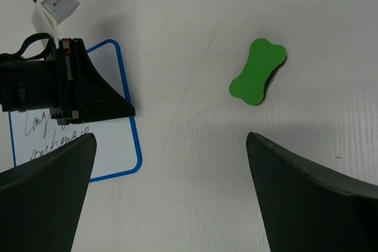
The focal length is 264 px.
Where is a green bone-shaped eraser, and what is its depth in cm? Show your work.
Position in the image: (257, 71)
Opposite edges: (243, 100), (272, 44)
Size in the image = sqrt((272 - 243)**2 + (100 - 44)**2) = 63 px
Real size ~ 6.8 cm
Distance = focal length * real size / size in the image = 264 * 6.8 / 63 = 28.5 cm
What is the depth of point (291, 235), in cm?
9.4
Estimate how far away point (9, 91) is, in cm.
26.7
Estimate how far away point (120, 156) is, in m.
0.393
